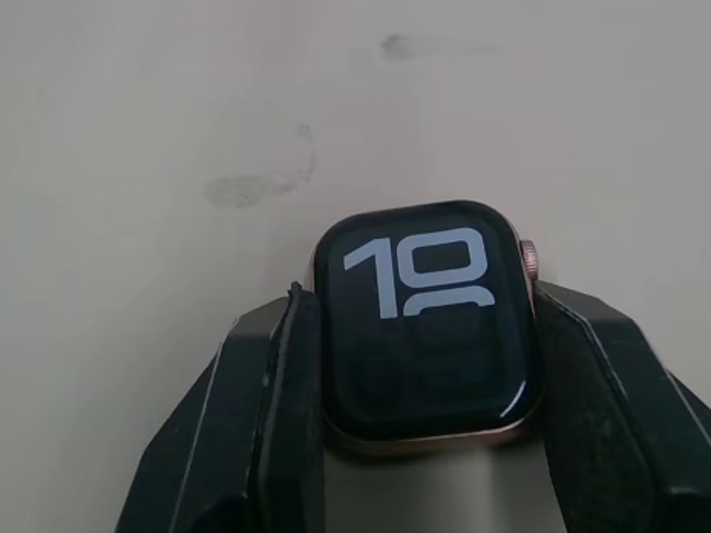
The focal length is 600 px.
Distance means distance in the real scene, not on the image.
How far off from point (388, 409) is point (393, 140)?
0.198 ft

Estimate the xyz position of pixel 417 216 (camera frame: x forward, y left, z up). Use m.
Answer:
(0.102, -0.010, 0.008)

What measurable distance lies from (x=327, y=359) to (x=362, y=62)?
79 millimetres

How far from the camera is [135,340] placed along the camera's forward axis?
10.5 centimetres

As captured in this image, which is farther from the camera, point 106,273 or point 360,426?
point 106,273

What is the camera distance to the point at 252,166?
125 mm

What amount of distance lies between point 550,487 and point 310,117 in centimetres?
8.7

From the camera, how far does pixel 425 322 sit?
9.2 centimetres

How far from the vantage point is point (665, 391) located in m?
0.07

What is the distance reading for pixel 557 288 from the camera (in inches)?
3.73

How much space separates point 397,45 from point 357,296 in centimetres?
7.5

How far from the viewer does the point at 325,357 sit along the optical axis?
90 millimetres

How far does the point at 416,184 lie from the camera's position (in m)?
0.12

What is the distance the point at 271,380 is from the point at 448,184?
2.44 inches

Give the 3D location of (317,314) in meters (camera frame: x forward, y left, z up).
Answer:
(0.090, 0.006, -0.007)

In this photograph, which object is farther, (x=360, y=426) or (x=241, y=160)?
(x=241, y=160)

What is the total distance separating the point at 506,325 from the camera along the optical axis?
91mm

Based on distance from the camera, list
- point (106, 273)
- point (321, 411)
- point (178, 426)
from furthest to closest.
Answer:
point (106, 273) → point (321, 411) → point (178, 426)

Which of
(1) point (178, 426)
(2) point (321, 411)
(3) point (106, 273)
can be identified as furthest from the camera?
(3) point (106, 273)

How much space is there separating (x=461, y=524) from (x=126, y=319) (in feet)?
0.21

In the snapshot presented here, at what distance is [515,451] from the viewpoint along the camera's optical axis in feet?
0.30

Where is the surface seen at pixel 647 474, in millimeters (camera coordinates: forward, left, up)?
(60, -29, -20)

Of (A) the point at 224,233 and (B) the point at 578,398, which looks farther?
(A) the point at 224,233
